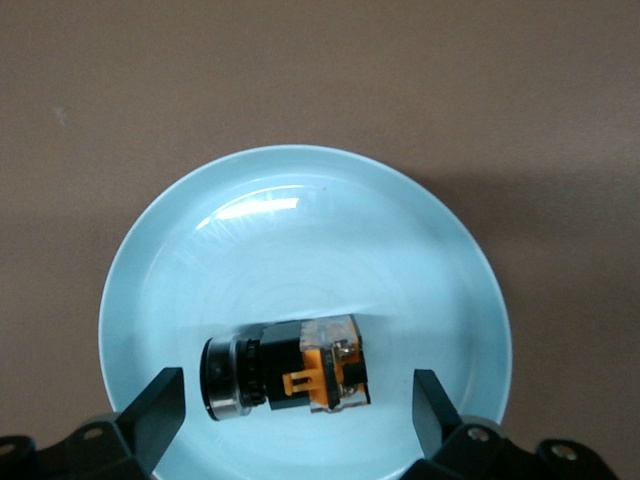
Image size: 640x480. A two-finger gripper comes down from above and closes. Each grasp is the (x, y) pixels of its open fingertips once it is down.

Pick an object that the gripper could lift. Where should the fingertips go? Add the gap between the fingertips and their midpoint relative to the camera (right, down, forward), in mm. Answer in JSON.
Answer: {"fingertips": [[286, 300], [301, 415]], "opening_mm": 56, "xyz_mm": [-13, 52, 176]}

